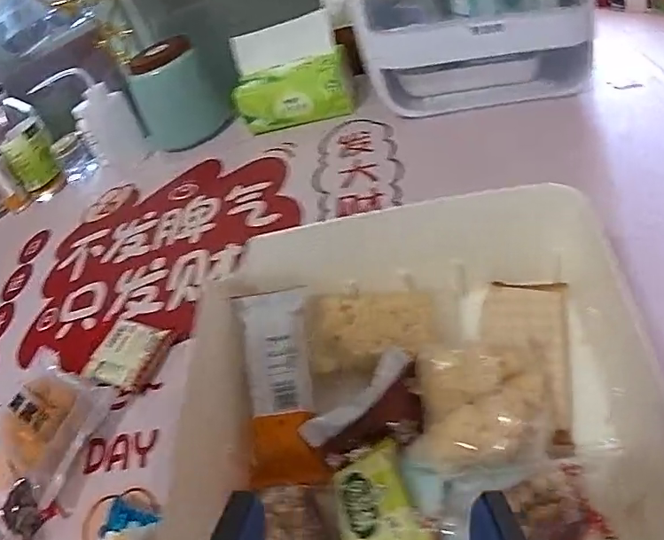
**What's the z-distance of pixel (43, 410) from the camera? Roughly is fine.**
15in from the camera.

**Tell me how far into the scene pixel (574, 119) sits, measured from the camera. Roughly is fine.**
Around 21in.

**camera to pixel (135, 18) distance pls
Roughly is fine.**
Its depth is about 27in.

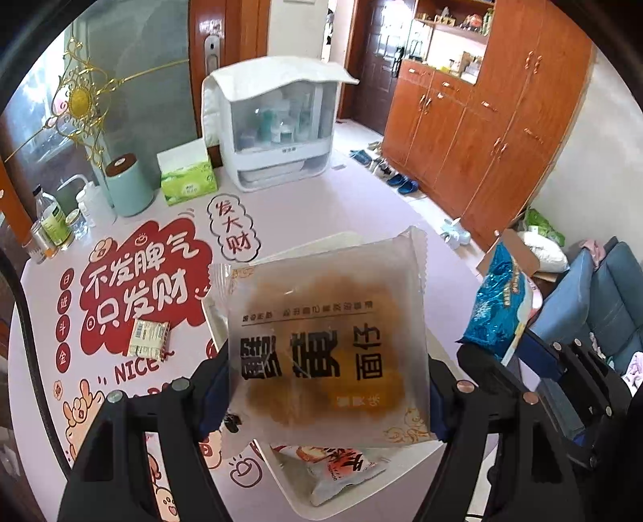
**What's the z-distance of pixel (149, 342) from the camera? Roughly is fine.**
12in from the camera.

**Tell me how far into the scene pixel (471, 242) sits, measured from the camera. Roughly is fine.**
Around 63in.

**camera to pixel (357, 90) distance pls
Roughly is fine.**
Its depth is about 99in.

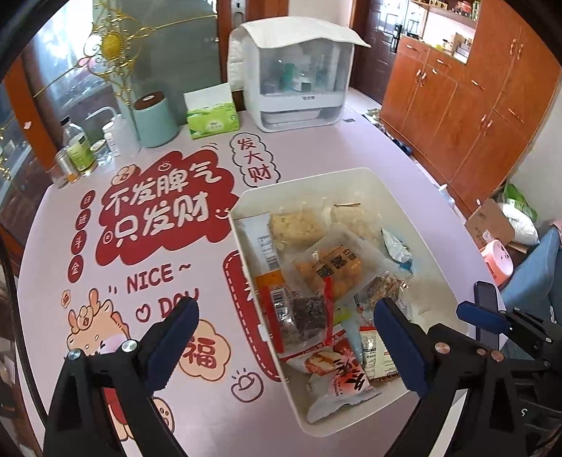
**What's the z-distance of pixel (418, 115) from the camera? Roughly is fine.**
59in from the camera.

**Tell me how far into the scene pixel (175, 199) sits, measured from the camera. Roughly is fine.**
Around 16in.

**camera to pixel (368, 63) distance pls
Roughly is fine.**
Its depth is about 88in.

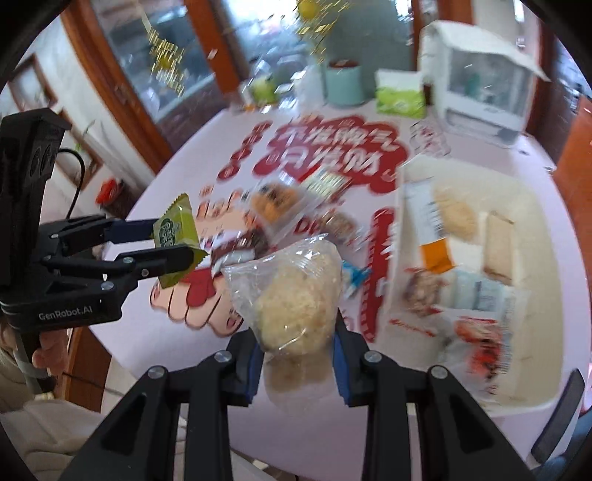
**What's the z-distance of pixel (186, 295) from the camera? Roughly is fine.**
13in from the camera.

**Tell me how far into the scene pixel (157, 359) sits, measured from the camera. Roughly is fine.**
Around 11in.

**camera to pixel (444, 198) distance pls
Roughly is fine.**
Its depth is about 11in.

